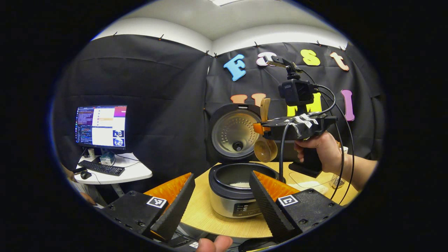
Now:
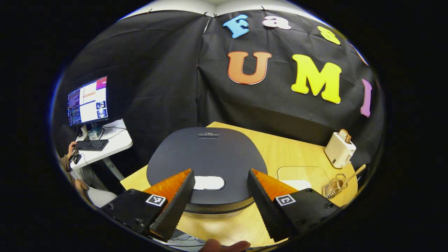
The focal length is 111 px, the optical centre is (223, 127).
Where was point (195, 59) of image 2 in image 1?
[201, 102]
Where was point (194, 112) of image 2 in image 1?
[203, 151]
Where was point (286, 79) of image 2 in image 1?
[279, 115]
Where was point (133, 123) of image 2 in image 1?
[145, 158]
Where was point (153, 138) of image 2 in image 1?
[163, 174]
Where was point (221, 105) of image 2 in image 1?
hidden
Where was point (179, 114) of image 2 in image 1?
[189, 153]
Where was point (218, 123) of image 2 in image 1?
hidden
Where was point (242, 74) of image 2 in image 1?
hidden
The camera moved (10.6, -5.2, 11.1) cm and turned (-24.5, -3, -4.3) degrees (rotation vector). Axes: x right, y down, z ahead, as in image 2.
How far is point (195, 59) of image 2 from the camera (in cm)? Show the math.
Same point in image 1: (201, 102)
Lens distortion: too large to triangulate
Estimated depth ≈ 72.4 cm
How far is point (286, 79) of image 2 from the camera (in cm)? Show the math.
Same point in image 1: (279, 115)
Lens distortion: too large to triangulate
Estimated depth ≈ 50.7 cm
